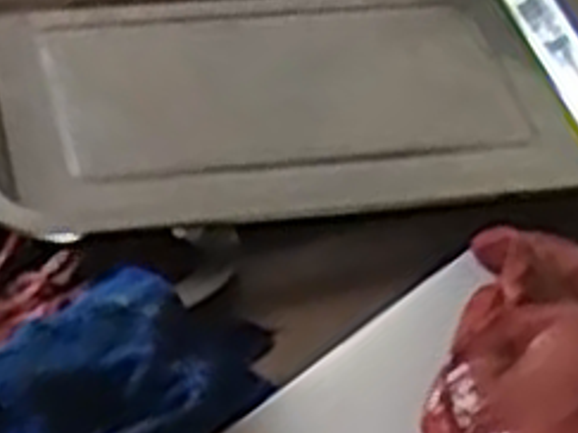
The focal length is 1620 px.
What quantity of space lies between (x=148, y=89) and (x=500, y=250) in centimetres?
19.2

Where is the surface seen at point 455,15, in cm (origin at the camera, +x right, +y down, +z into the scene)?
(8.3, -10.0, 81.4)

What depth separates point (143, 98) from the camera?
0.74m

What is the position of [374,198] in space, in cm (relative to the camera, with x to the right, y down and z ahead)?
(3.6, -0.7, 68.0)

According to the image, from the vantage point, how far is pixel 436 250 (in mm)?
677

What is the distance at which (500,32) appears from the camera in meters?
0.81

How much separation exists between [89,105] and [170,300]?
13.7 cm

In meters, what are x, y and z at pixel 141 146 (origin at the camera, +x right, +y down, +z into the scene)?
(-0.065, -0.031, 0.718)

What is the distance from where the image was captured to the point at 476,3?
820 mm

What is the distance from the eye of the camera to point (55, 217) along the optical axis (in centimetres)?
65.5

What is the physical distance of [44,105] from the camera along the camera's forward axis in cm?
71.4

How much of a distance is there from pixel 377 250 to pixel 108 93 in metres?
0.15

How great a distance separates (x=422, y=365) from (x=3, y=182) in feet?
0.61

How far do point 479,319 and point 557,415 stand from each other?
5.8 cm

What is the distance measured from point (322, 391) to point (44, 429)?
0.11 metres

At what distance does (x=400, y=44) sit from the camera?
79.6cm

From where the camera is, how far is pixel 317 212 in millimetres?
677

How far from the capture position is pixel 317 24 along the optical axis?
0.79 m
